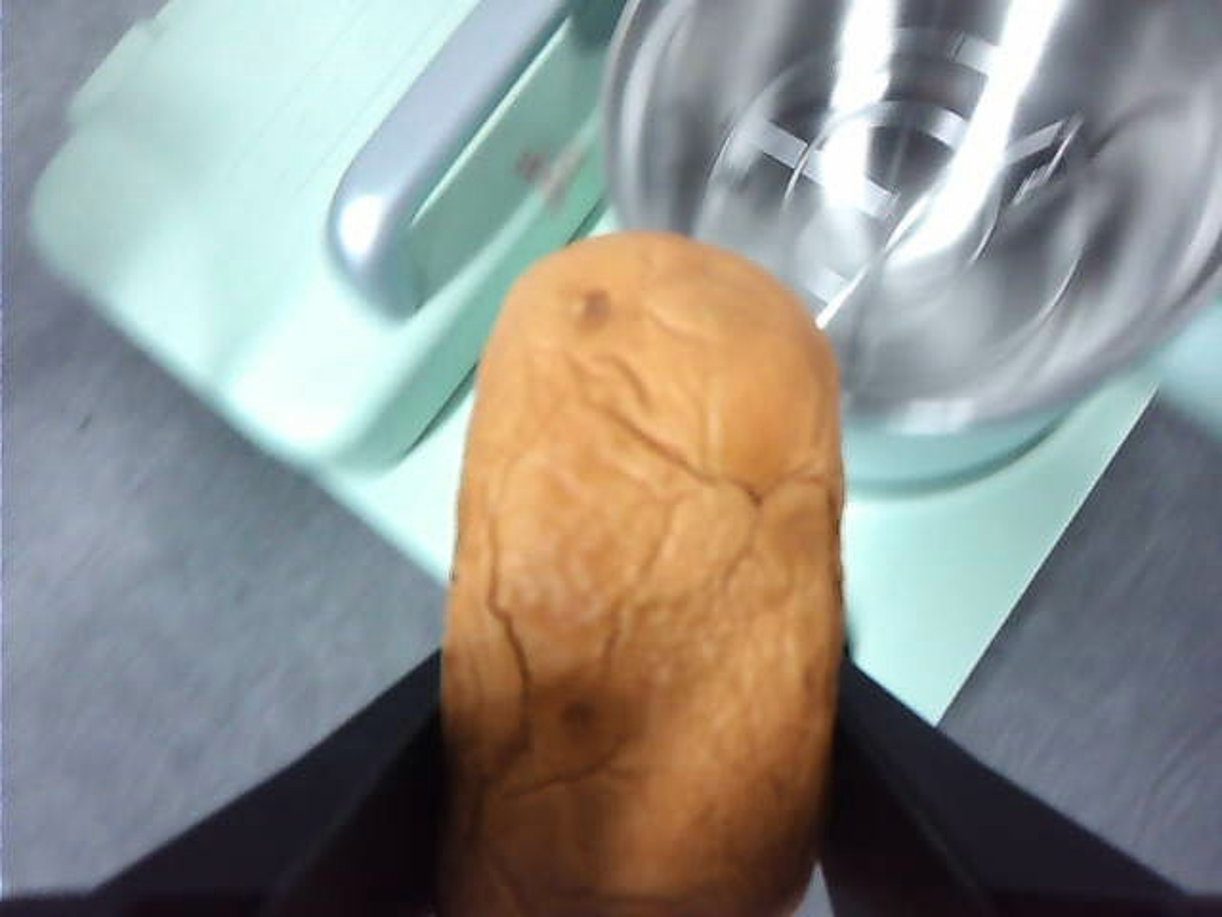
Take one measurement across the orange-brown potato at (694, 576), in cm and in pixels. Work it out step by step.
Physical size ≈ 4.1 cm
Opposite edges: (454, 573), (838, 579)
Size in pixels = √((838 − 454)² + (579 − 573)²) = 384 px
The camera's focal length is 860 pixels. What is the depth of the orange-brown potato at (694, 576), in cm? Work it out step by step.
Depth = focal length × physical size ÷ size in pixels = 860 × 4.1 ÷ 384 = 9.2 cm
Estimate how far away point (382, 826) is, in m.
0.09
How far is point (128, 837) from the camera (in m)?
0.33
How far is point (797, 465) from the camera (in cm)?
9.3
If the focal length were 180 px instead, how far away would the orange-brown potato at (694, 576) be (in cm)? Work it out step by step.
Depth = focal length × physical size ÷ size in pixels = 180 × 4.1 ÷ 384 = 1.9 cm
